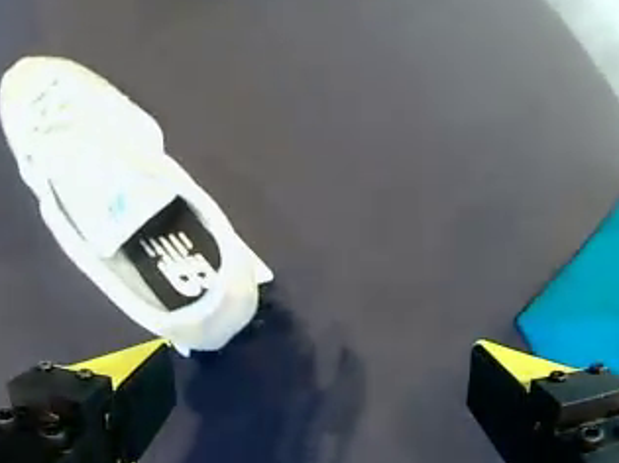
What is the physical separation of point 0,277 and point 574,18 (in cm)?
75.4

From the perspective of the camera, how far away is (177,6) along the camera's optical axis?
0.35 m

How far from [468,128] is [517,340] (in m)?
0.21

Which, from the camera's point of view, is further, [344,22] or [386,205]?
[344,22]

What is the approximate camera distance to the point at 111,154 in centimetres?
23.3

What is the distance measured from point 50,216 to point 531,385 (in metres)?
0.26

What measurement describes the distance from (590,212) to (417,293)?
0.23m

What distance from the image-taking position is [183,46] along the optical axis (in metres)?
0.34

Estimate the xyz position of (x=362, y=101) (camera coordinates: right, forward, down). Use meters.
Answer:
(0.048, 0.359, -0.118)

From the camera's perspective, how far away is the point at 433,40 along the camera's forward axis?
1.259 feet

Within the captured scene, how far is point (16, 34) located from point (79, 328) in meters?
0.31

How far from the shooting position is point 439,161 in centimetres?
36.0

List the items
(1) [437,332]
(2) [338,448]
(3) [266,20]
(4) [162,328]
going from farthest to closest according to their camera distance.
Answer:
(3) [266,20], (1) [437,332], (2) [338,448], (4) [162,328]

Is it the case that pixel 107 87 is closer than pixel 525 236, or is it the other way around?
pixel 107 87

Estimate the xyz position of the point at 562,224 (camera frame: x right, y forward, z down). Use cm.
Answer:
(26.1, 37.0, -0.3)

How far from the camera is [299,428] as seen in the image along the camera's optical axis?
0.999 feet

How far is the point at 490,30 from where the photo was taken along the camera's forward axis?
400 mm

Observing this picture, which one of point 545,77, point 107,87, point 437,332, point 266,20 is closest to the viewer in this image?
point 107,87

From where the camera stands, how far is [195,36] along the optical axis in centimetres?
34.7

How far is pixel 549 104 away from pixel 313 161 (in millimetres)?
284

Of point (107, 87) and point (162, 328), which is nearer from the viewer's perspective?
point (162, 328)

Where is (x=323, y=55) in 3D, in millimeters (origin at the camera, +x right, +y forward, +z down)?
(12, 362, -164)

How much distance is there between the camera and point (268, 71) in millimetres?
351
